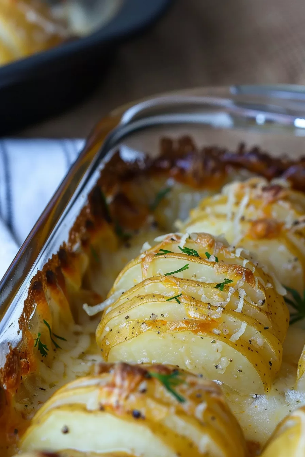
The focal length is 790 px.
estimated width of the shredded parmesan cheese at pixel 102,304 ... 0.2 cm.
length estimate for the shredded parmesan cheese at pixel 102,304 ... 1.4 cm.
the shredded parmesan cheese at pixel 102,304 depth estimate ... 25.5 cm.
